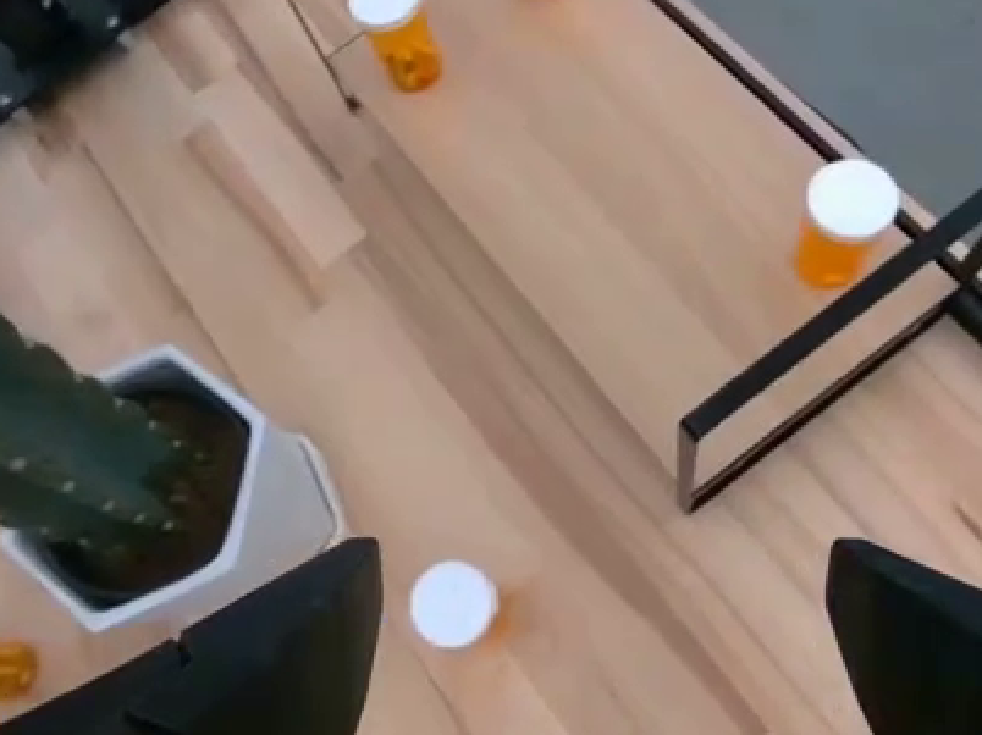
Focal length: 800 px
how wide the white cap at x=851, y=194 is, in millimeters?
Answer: Roughly 44 mm
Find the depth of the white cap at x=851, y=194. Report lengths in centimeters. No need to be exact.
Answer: Roughly 40 cm
